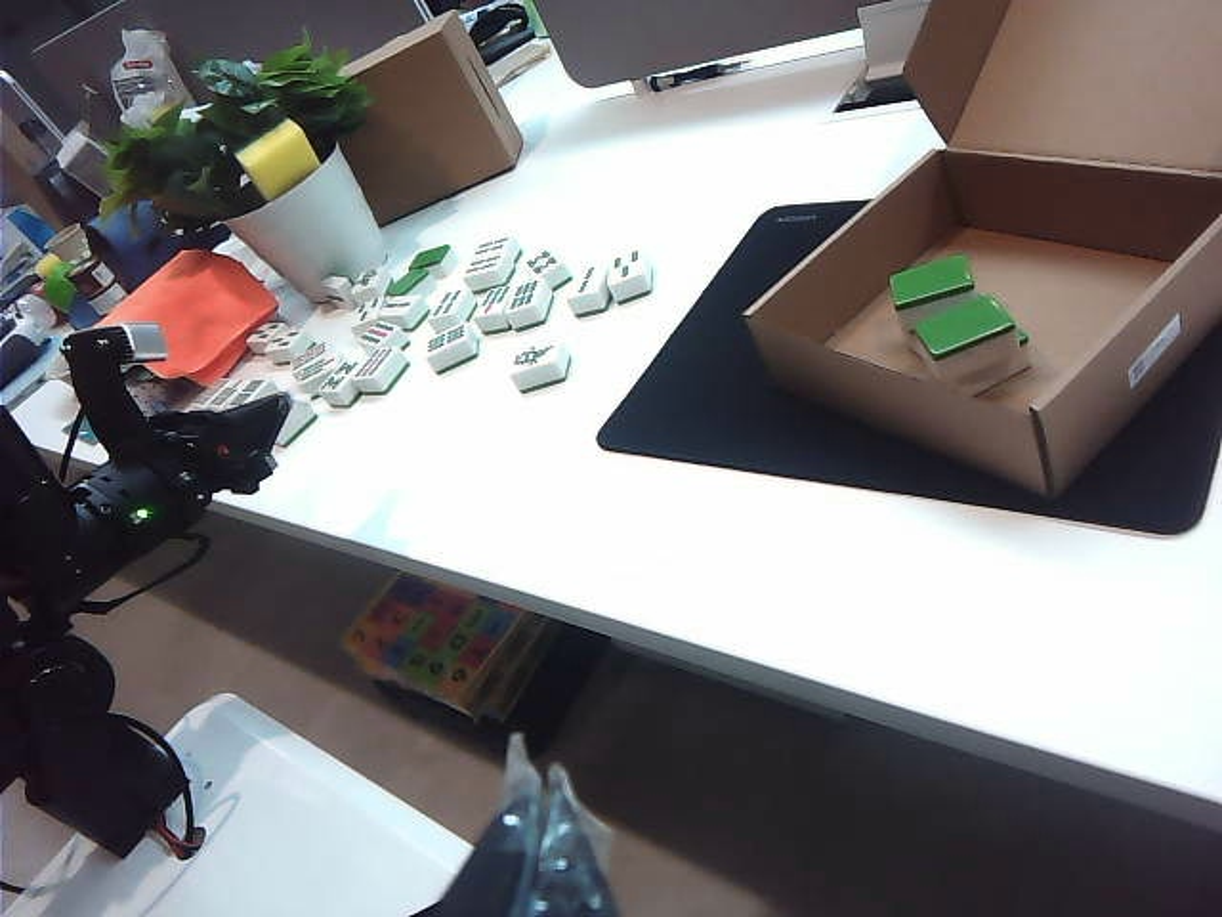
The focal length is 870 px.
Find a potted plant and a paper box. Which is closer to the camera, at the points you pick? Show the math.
Potted plant: at (317, 224), depth ≈ 98.2 cm
Paper box: at (993, 308), depth ≈ 47.0 cm
Depths: 47.0 < 98.2
Answer: paper box
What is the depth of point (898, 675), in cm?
39.6
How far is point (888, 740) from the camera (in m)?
1.223
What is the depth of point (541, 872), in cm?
8.0
